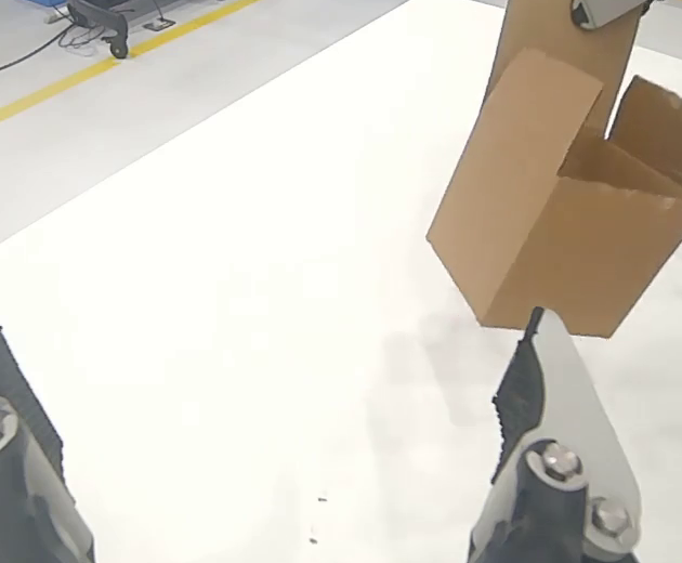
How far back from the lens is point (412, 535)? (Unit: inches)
11.3 inches.
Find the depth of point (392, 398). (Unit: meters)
0.346 meters.
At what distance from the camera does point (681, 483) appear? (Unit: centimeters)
32.5 centimeters.
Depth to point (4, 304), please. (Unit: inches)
14.4 inches.
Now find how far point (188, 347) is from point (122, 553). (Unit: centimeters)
13.9 centimeters.
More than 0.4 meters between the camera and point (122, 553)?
No.
